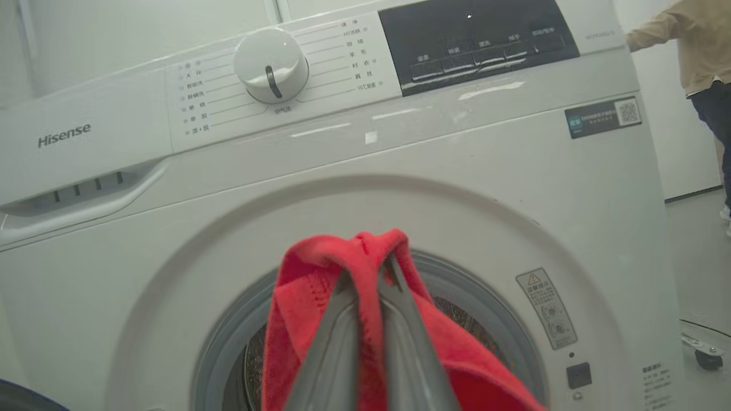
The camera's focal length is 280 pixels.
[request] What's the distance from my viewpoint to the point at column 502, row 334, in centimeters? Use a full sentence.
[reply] In this image, the depth of the point at column 502, row 334 is roughly 22.8 centimeters.
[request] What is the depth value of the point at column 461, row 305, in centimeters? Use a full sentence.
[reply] The range from the camera to the point at column 461, row 305 is 23.3 centimeters.
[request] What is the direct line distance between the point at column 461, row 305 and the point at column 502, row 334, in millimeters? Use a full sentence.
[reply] The real-world distance between the point at column 461, row 305 and the point at column 502, row 334 is approximately 41 millimeters.
